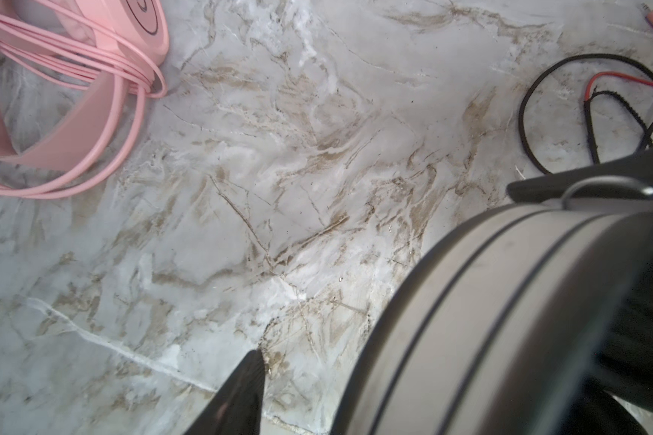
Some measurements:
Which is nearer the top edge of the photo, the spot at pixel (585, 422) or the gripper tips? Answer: the gripper tips
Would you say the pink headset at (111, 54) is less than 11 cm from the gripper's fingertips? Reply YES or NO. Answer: NO
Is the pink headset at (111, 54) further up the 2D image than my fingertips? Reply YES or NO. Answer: YES
